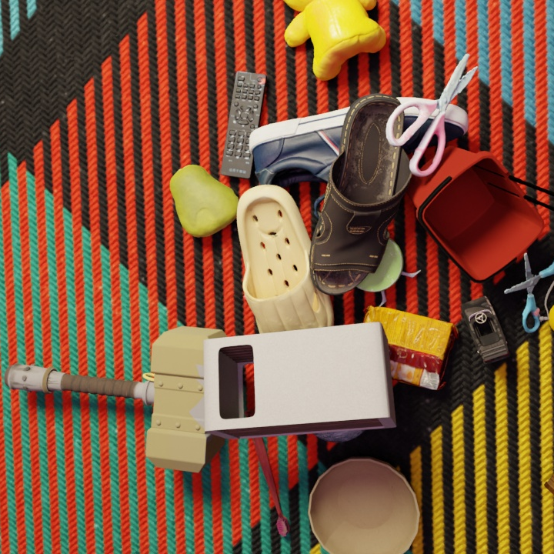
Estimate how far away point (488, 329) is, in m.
0.92
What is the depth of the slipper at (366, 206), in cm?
88.0
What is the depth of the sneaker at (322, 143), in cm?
94.4
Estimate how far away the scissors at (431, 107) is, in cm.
85.5
